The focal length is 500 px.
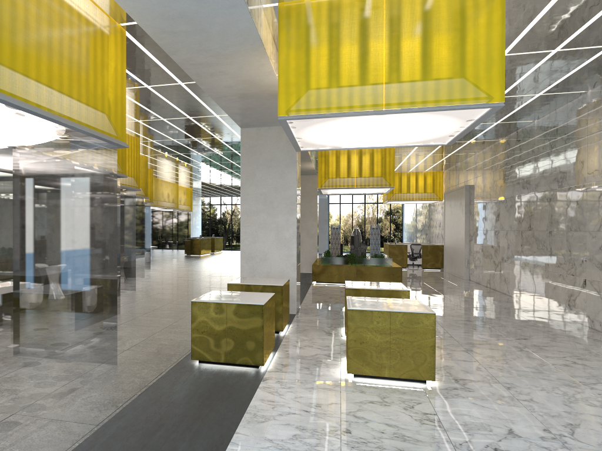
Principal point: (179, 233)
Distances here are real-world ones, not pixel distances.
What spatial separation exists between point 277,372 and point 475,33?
5.88 m

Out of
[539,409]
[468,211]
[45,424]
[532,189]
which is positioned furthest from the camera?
[468,211]

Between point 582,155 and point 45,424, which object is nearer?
point 45,424

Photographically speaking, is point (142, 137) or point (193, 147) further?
point (193, 147)

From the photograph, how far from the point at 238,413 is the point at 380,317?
9.57 ft

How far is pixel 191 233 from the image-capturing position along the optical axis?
51922 mm

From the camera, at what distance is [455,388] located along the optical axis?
7655 mm

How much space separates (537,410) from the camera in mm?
6748

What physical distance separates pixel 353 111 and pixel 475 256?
62.9 feet

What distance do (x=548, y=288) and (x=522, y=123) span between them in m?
5.41

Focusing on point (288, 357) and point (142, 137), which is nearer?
point (288, 357)

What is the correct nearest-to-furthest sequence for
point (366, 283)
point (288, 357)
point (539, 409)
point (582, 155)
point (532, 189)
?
point (539, 409) → point (288, 357) → point (366, 283) → point (582, 155) → point (532, 189)

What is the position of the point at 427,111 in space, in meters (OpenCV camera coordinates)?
(3.59, -1.75, 7.24)

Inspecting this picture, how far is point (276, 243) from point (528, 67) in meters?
7.10

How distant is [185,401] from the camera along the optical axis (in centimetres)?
701

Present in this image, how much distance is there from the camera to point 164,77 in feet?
37.9

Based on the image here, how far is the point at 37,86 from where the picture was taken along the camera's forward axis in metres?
6.31

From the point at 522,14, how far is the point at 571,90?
19.9 feet

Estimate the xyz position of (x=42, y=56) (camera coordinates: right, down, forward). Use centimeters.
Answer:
(-173, -226, 640)

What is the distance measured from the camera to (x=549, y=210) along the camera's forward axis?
14887 millimetres

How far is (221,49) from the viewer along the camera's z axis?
26.9ft

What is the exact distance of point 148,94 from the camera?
13.0 meters

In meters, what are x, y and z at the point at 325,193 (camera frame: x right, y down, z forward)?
(7.12, -1.93, 24.39)
